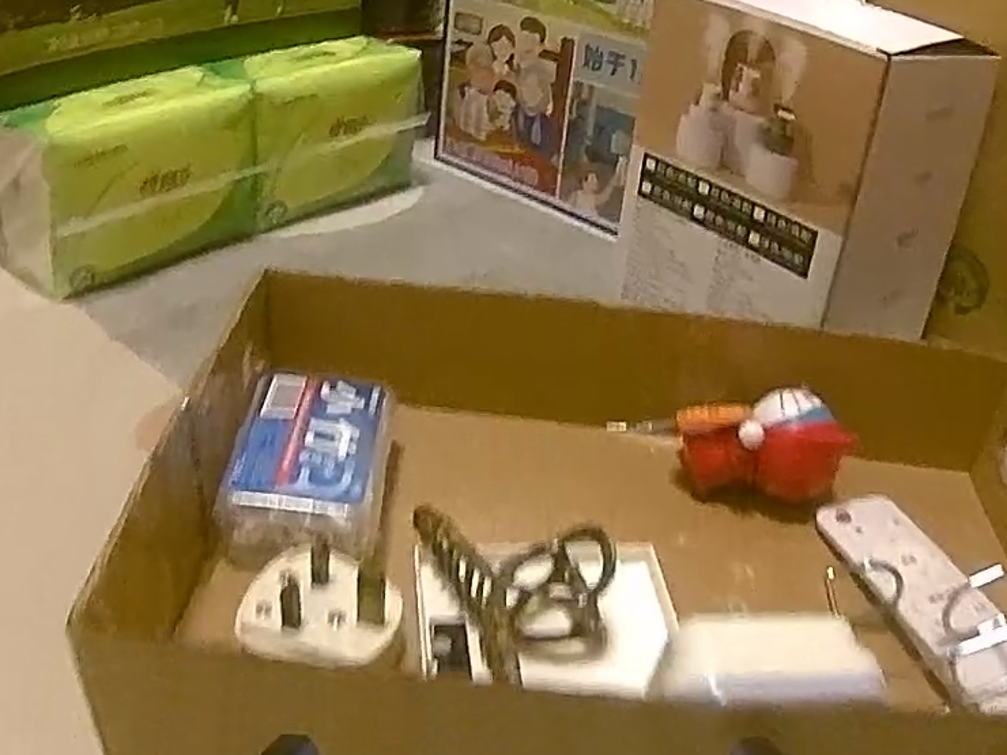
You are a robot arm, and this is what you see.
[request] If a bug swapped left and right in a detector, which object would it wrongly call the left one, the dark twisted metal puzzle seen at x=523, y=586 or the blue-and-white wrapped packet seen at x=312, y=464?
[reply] The dark twisted metal puzzle
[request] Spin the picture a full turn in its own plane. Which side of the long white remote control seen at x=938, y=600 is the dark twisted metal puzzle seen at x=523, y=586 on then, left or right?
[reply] Left
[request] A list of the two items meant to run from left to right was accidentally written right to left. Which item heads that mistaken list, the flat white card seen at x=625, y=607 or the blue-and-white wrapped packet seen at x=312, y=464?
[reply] The flat white card
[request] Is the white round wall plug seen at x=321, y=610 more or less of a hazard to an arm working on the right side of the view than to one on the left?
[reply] Less
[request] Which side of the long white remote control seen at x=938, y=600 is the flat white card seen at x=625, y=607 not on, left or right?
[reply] Right
